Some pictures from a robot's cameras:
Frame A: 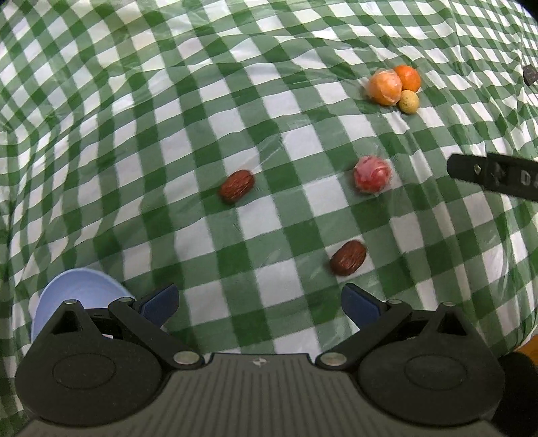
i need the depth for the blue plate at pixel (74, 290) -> 7.8 in
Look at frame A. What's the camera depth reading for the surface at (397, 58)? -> 9.6 in
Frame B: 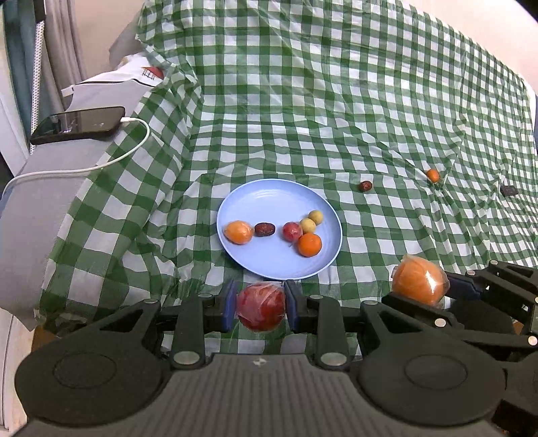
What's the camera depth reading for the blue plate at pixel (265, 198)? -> 17.3 in
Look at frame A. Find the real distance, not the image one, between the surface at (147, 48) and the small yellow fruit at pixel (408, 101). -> 14.1 in
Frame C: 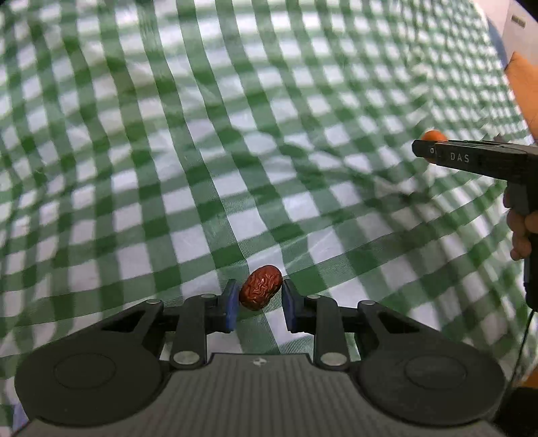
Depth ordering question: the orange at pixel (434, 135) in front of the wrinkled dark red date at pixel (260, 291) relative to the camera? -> No
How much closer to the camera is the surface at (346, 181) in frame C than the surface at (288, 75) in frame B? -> 12.1 in
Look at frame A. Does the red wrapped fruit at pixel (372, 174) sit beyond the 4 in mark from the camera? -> Yes
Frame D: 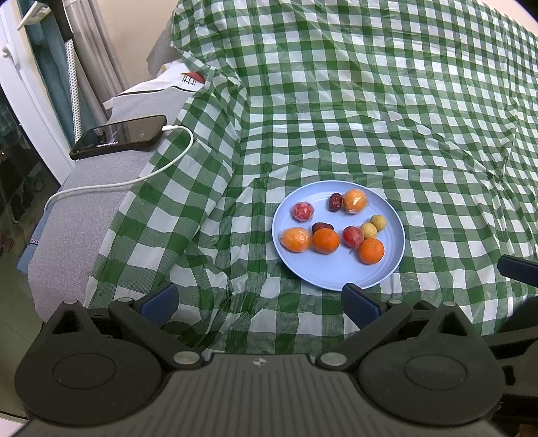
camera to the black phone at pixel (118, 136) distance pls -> 12.5 in
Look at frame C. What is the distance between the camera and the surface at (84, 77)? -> 9.7 in
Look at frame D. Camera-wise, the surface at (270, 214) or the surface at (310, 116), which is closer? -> The surface at (270, 214)
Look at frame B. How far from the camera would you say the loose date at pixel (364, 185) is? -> 19.0 in
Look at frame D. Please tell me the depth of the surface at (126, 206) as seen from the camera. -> 10.2 in
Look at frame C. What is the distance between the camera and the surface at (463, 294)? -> 7.7 in
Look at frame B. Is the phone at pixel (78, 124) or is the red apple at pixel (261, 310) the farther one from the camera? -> The phone
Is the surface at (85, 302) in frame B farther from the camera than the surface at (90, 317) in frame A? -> Yes
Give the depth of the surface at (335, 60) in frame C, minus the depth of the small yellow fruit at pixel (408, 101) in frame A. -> 5.7 in
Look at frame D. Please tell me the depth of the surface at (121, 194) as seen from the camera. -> 10.4 in
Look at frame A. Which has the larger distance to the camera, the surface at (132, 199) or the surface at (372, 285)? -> The surface at (132, 199)
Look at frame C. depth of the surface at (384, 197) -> 10.8 in
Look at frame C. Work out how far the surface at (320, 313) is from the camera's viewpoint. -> 3.4 in
